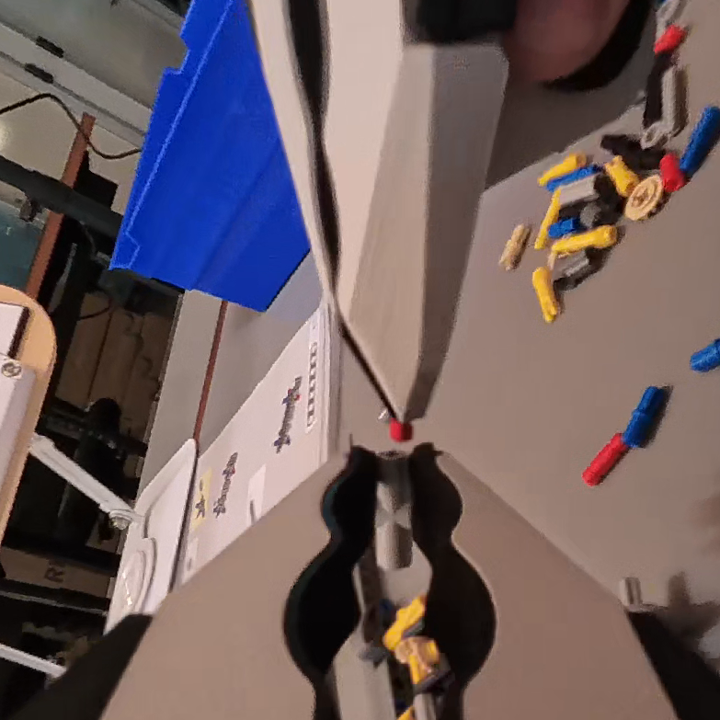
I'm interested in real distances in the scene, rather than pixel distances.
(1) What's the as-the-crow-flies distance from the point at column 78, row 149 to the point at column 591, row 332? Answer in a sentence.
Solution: Measured point to point, the point at column 78, row 149 and the point at column 591, row 332 are 87.2 inches apart.
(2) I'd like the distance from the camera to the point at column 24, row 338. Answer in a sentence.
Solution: In camera coordinates, the point at column 24, row 338 has a depth of 21.5 inches.
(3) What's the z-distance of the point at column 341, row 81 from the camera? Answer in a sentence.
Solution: As far as I can tell, the point at column 341, row 81 is 4.6 inches from the camera.
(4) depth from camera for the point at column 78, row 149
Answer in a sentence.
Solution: The distance between the lens and the point at column 78, row 149 is 87.7 inches.
